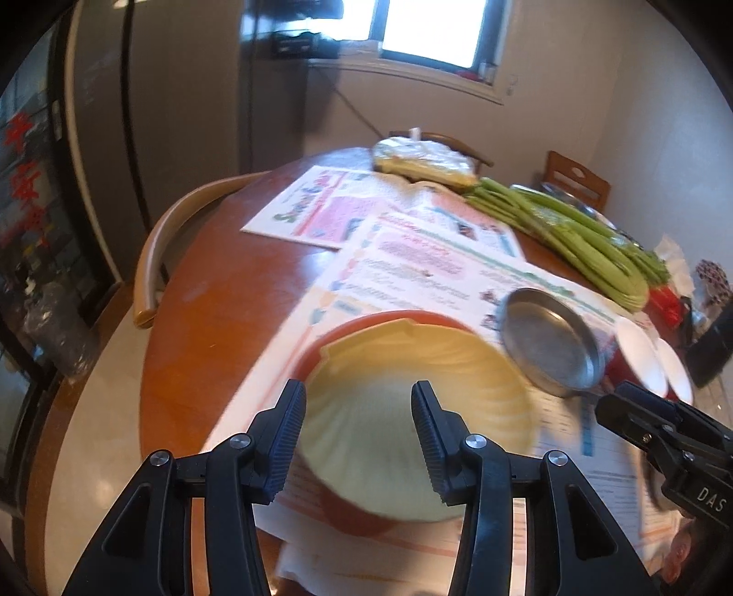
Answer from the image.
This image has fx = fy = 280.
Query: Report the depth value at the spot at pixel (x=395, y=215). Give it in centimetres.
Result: The depth is 37.1cm.
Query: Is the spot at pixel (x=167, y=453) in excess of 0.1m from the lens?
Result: No.
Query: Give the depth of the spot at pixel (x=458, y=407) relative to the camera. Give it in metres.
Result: Roughly 0.177m.
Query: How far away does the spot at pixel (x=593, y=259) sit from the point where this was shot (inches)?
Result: Somewhere near 13.9in.
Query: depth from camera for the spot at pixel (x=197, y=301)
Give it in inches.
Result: 9.0in.
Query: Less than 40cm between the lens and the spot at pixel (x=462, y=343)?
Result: Yes.
